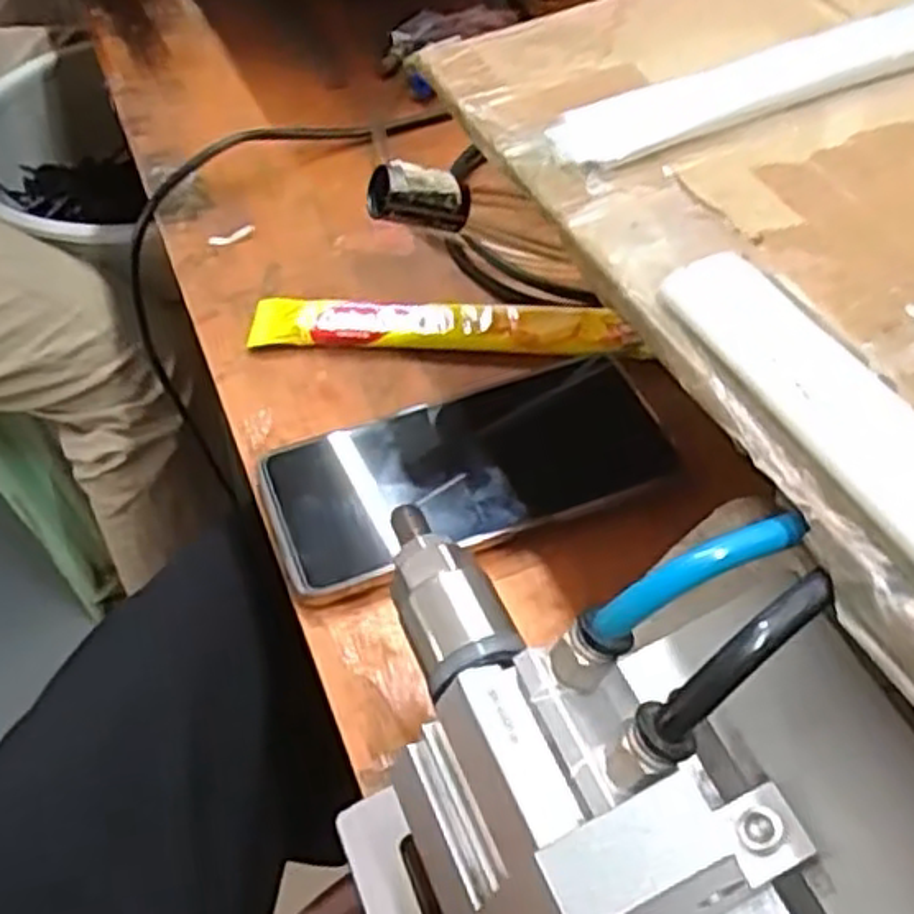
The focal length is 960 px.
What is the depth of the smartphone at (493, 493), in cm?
39.7
